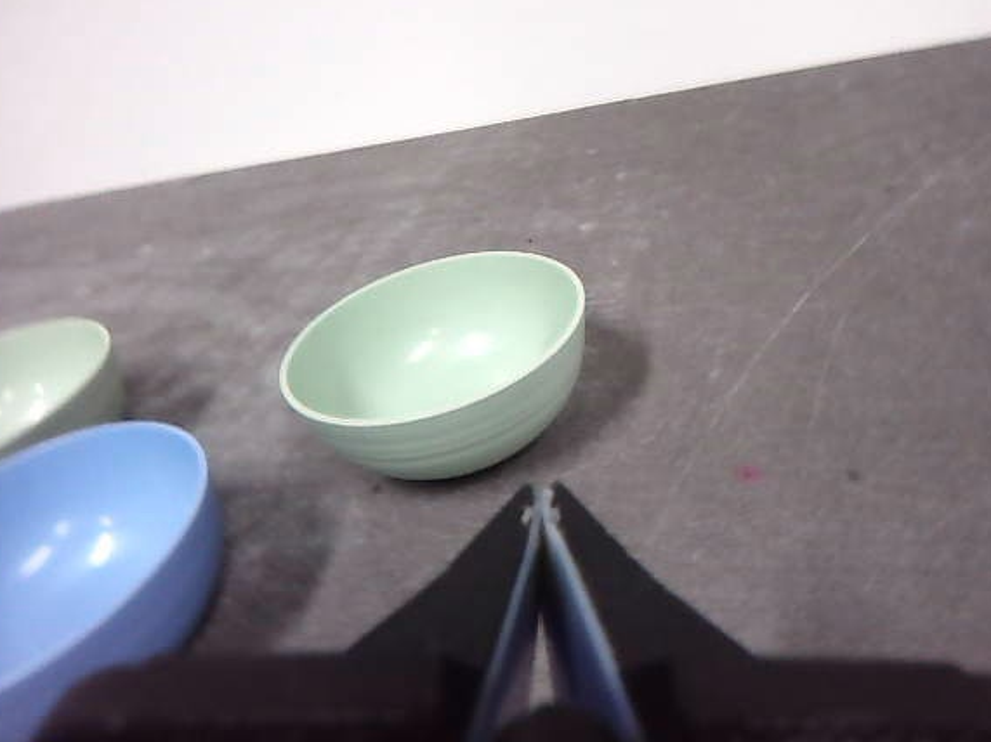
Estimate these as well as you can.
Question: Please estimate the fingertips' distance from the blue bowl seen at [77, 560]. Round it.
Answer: 0.29 m away.

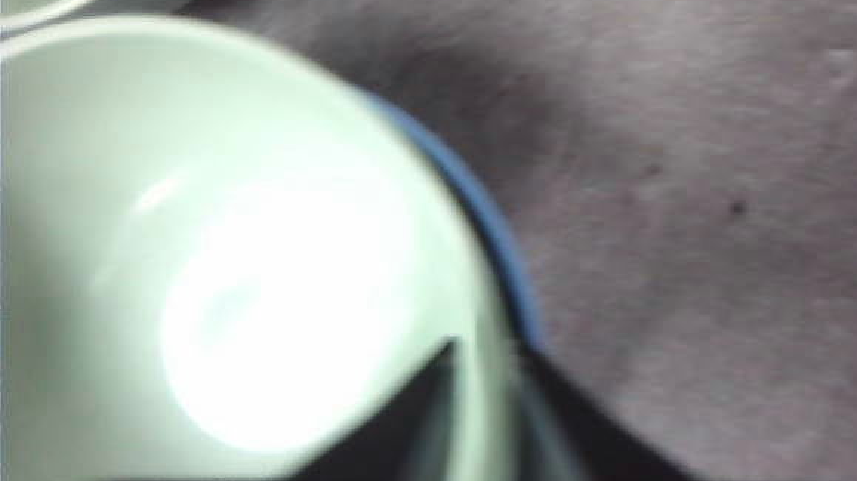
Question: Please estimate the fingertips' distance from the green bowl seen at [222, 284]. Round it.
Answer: 0.08 m away.

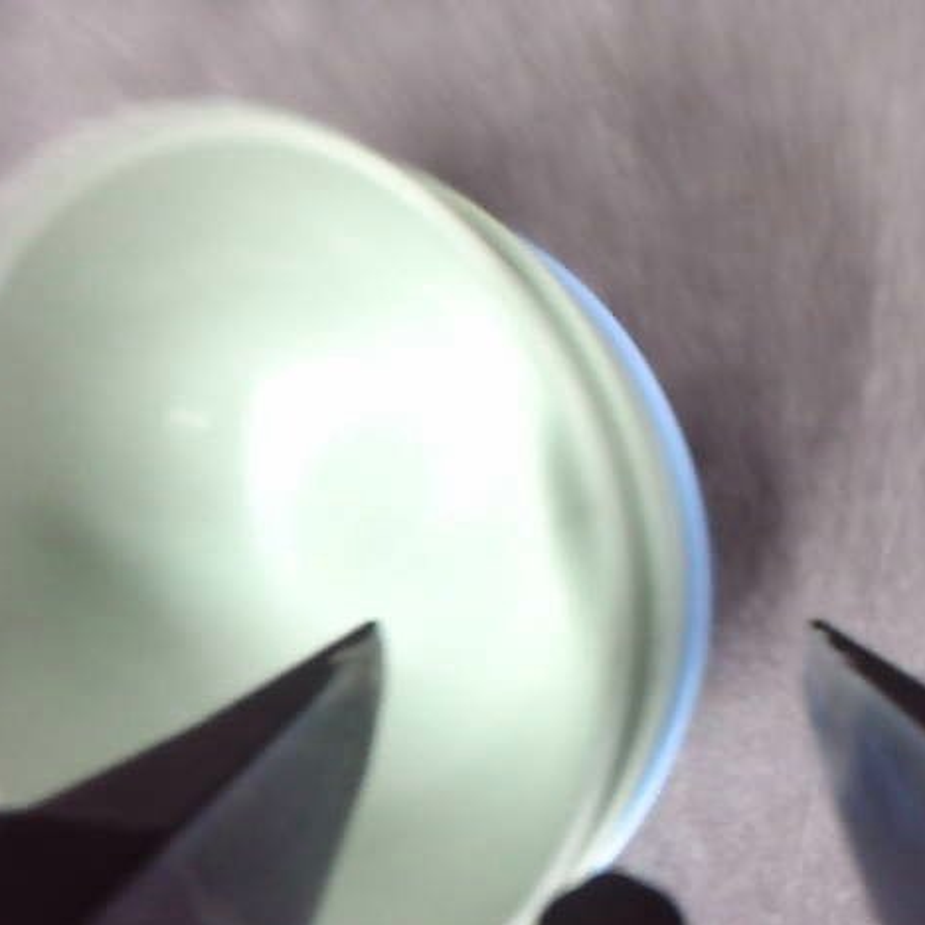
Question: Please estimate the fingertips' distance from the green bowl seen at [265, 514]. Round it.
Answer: 0.11 m away.

